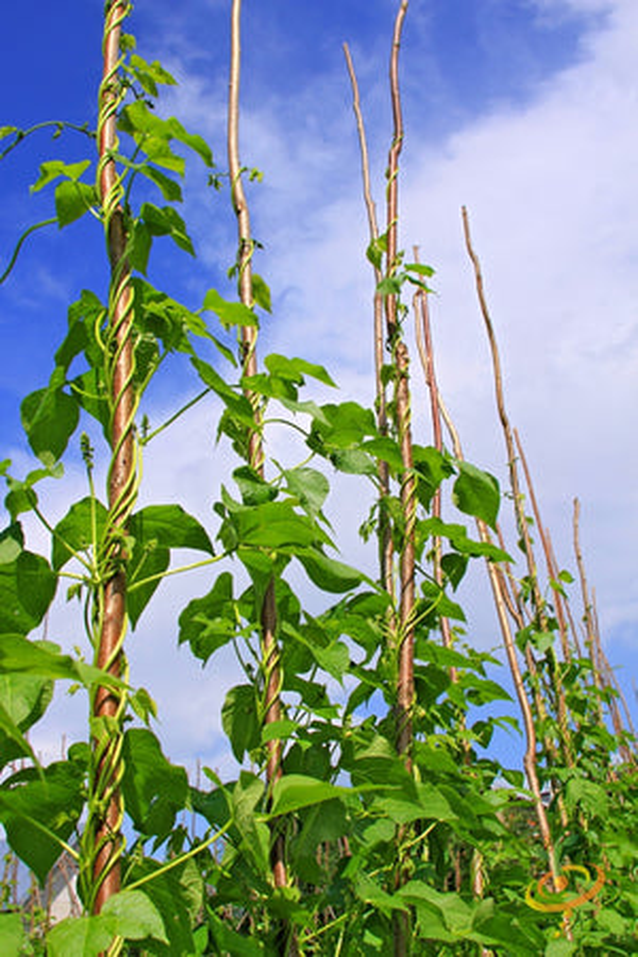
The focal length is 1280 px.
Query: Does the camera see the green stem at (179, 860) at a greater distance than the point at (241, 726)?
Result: no
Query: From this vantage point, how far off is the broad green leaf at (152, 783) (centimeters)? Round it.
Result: It's about 111cm away.
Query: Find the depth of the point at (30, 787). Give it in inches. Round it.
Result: Its depth is about 42in.
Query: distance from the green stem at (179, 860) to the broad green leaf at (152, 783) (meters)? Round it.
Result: Roughly 0.07m in a straight line.
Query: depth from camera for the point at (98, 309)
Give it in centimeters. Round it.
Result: About 123cm.
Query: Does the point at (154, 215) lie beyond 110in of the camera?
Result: no
